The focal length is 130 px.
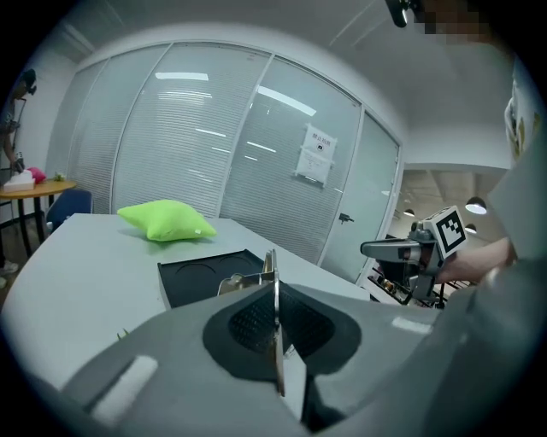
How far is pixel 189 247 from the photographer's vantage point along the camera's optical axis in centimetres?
42.3

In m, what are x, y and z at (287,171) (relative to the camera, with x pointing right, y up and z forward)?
(0.103, 0.395, 1.016)

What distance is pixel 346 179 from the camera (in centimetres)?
116.8

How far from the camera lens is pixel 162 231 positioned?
31.7 cm

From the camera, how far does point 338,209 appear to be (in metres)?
1.22

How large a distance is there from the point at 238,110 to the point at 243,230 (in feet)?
3.02

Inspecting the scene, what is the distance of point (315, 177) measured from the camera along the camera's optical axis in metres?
1.08

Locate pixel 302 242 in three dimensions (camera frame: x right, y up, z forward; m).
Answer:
(0.270, -0.221, 1.219)

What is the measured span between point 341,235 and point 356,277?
88.0 centimetres

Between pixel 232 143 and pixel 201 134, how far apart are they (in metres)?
0.25

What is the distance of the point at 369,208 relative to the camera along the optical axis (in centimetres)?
135.5

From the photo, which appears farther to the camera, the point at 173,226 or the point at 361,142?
the point at 361,142

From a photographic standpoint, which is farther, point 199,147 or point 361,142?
point 361,142

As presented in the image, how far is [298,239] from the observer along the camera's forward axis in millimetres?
1197

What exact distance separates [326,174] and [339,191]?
0.781 ft

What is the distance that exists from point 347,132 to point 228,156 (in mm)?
1157

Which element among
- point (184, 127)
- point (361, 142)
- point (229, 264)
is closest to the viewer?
point (229, 264)

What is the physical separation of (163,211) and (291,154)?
3.146 ft

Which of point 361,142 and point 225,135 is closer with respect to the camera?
point 225,135

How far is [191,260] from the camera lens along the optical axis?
262mm

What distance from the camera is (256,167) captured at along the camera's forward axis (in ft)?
3.12

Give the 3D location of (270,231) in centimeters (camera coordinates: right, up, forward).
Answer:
(-3.9, -10.2, 110.9)

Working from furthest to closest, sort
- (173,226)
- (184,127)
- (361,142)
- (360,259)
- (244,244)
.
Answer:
(360,259) → (361,142) → (184,127) → (244,244) → (173,226)
